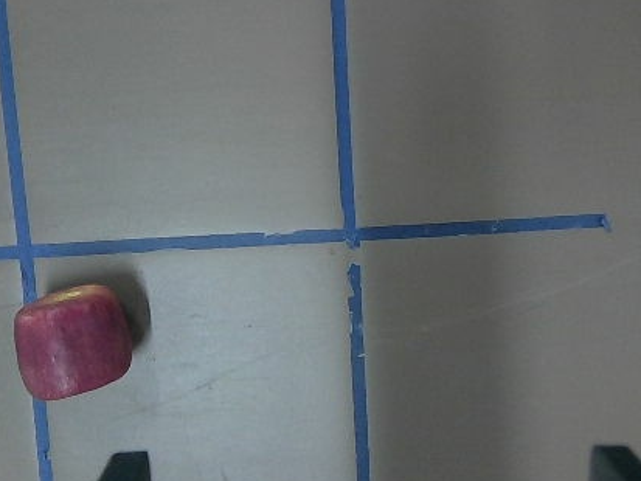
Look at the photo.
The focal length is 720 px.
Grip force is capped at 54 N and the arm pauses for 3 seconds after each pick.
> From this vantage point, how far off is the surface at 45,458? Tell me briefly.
55.0 centimeters.
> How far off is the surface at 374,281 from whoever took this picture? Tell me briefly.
Roughly 53.0 centimeters.
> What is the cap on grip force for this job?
The grip force is capped at 54 N.
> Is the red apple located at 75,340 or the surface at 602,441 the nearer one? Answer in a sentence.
The red apple located at 75,340 is nearer.
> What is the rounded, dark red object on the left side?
It is an apple.
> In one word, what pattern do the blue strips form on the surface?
Grid
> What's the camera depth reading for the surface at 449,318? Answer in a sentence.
The camera is 53.4 centimeters from the surface at 449,318.
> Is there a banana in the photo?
No, there is no banana in the photo.
